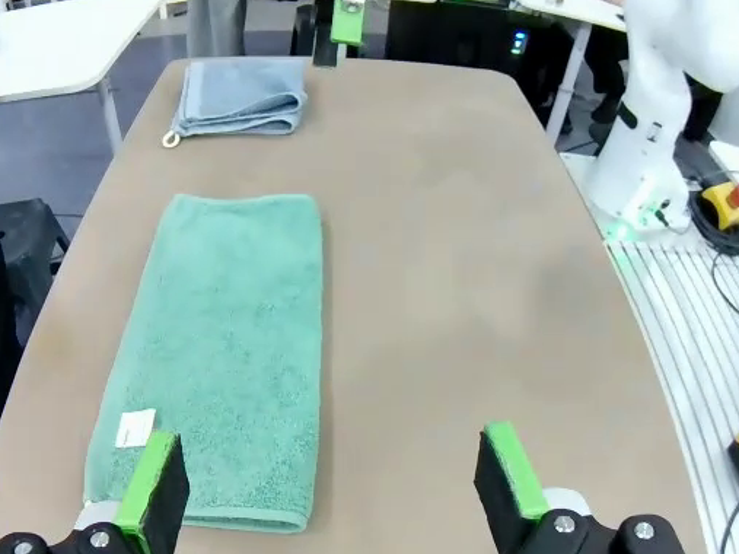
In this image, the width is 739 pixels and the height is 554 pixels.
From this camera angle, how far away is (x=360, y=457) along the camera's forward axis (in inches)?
15.07

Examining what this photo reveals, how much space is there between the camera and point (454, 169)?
2.134ft

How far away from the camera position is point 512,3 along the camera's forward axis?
162.0 cm

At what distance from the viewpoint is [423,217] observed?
57.9cm

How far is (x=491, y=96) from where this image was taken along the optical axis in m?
0.81

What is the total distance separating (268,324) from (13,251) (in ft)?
3.42

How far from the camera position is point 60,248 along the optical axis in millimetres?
1395

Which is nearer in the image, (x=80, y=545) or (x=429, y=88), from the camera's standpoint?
(x=80, y=545)

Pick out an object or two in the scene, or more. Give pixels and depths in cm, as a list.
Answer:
- green towel (225, 352): 42.9 cm
- blue-grey towel (244, 94): 70.1 cm

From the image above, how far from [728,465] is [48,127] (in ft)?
9.45

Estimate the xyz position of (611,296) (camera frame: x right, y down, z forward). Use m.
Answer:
(0.260, 0.019, 0.528)

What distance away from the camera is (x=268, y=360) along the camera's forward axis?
0.43m

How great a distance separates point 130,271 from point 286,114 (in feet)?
1.01

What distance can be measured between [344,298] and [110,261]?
0.796 feet

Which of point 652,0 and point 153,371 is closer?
point 153,371

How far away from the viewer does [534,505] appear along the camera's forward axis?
10.0 centimetres

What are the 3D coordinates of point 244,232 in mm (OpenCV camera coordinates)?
(-128, -46, 529)

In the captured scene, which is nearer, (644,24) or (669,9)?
(669,9)
